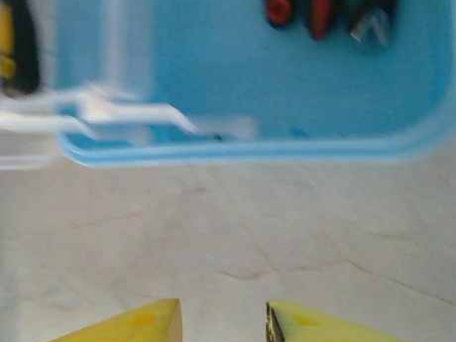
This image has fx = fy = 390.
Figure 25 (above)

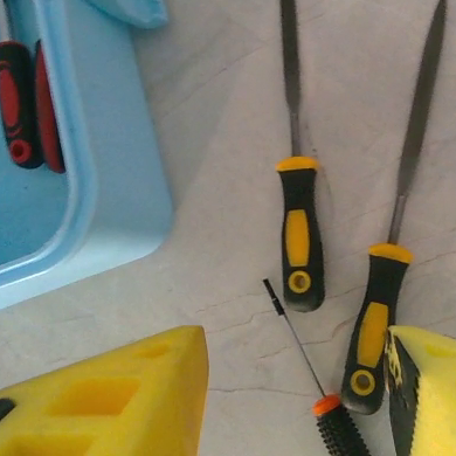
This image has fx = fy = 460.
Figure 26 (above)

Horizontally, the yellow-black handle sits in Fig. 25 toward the left.
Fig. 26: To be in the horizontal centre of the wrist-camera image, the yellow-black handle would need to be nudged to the left.
